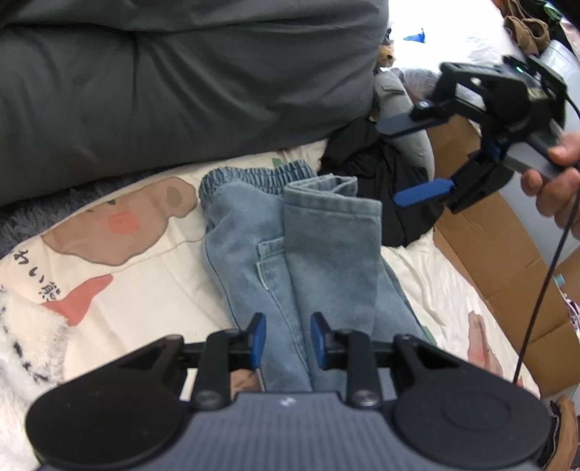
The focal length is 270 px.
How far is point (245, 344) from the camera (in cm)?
9.1
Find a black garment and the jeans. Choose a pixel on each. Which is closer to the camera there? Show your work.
Black garment: at (357, 151), depth ≈ 46.5 cm
Jeans: at (293, 247), depth ≈ 27.9 cm
Compare the depths: 27.9 < 46.5
Closer: jeans
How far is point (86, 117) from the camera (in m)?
0.185
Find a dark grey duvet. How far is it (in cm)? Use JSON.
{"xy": [109, 87], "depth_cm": 18.8}
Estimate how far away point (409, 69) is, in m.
0.547
